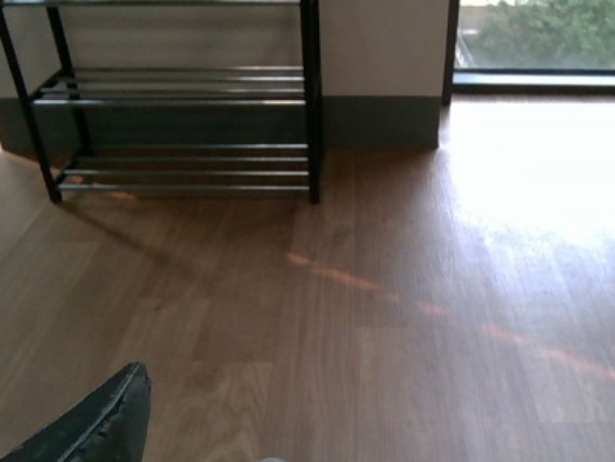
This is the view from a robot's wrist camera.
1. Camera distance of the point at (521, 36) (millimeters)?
~1610 mm
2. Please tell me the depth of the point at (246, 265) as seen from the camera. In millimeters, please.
~1011 mm
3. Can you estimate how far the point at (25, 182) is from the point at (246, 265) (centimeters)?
~56.8 cm
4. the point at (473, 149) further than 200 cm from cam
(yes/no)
no
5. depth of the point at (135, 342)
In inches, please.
~34.2 in
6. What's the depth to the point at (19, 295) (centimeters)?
~97.4 cm
